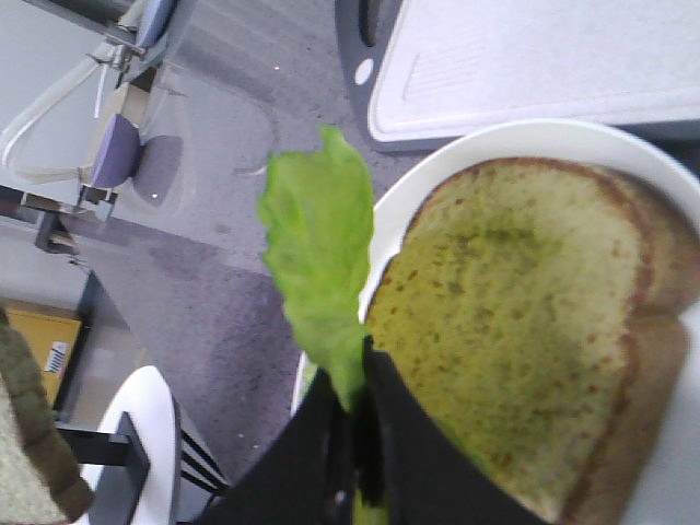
<question>Is 0.79 inches more than the distance from the fingertips to the leaf?</question>
<answer>no</answer>
